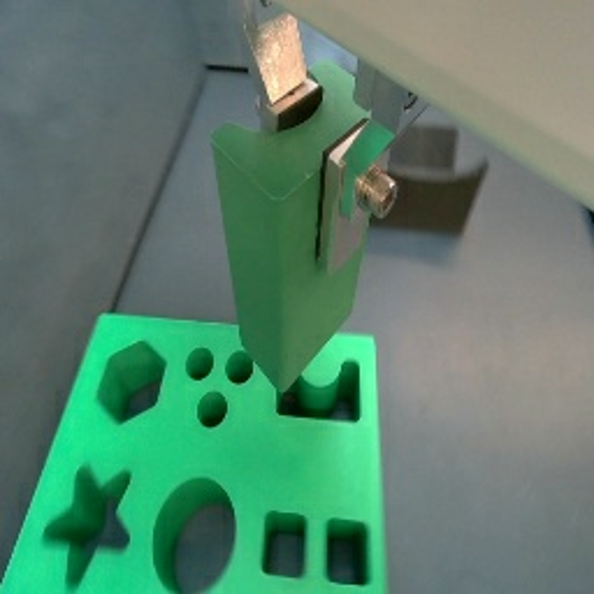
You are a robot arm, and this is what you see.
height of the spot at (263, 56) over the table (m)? 0.240 m
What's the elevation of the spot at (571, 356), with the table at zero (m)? 0.000 m
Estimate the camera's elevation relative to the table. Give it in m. 0.300 m
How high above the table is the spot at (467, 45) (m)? 0.271 m
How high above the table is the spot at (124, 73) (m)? 0.089 m
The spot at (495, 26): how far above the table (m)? 0.273 m
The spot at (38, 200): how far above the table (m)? 0.093 m
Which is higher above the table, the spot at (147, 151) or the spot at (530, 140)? The spot at (530, 140)
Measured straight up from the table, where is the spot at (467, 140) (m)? 0.000 m
